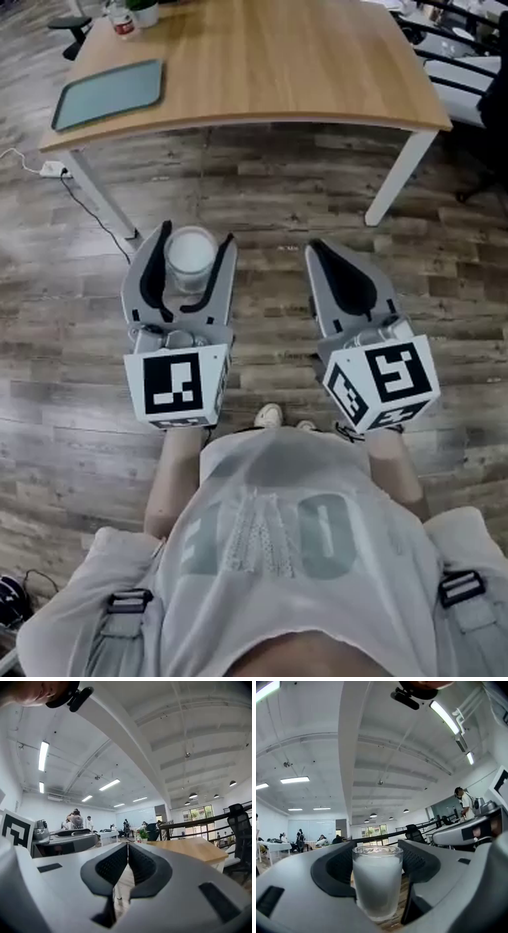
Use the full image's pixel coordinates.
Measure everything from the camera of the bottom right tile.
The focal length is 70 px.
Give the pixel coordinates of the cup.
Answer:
(377, 883)

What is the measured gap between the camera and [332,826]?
495.5cm

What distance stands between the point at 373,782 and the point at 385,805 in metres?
3.61

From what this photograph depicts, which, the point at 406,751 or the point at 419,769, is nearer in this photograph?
the point at 406,751

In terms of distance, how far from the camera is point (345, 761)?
0.95 metres

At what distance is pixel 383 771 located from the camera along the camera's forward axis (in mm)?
3103

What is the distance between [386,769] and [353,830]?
697.0cm

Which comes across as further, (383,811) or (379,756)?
(383,811)

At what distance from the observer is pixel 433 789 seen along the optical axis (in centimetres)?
564.3

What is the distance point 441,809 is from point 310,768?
10138 millimetres

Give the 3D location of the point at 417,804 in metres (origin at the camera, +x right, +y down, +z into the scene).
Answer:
(3.496, -0.211, 6.983)

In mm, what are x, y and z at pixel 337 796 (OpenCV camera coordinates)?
(-3056, -731, 4594)

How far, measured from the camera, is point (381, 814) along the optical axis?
8.84 m

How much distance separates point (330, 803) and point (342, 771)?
17.679 feet

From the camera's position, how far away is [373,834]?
8022mm

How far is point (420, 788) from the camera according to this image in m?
5.79

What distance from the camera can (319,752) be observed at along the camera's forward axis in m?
1.66

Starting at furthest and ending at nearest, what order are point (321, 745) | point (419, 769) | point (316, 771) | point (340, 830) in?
point (340, 830) > point (419, 769) > point (316, 771) > point (321, 745)
